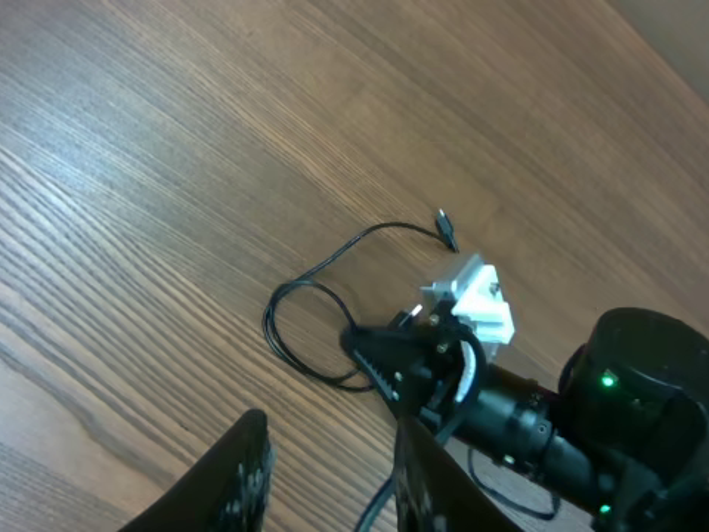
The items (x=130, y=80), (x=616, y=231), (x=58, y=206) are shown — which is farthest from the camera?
(x=616, y=231)

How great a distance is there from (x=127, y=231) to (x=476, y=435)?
0.889 ft

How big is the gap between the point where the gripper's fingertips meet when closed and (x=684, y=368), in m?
0.207

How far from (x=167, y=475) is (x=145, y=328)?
102mm

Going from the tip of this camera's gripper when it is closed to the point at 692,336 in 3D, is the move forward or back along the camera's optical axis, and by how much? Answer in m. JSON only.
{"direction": "forward", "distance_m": 0.148}

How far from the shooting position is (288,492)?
1.152ft

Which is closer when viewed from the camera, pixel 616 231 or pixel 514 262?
pixel 514 262

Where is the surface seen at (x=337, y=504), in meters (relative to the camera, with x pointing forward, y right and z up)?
(0.362, -0.013, -0.181)

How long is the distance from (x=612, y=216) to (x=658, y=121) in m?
0.135

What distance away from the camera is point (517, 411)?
0.289m

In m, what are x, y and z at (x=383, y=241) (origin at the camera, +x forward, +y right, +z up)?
(0.401, 0.023, 0.020)

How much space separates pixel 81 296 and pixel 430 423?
244 mm

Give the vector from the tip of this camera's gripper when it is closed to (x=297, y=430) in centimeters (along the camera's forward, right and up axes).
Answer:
(26.3, -3.9, -9.0)

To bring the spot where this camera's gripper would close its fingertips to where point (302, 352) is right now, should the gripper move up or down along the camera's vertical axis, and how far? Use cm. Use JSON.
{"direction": "down", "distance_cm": 3.2}

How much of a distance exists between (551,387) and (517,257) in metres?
0.122

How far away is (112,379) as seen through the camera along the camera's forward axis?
0.320m

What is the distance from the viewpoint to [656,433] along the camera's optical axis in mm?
233

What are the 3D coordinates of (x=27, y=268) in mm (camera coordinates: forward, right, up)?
(309, -218, -1)

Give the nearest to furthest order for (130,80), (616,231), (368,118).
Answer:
(130,80)
(368,118)
(616,231)

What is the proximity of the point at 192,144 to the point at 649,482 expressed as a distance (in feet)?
1.164

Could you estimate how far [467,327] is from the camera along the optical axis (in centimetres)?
27.5

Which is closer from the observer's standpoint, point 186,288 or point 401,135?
point 186,288

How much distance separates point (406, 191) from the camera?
41.5 centimetres

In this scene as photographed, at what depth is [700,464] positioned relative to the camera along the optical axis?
0.764ft

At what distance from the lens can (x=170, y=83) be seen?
0.355 m

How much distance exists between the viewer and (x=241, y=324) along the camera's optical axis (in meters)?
0.353
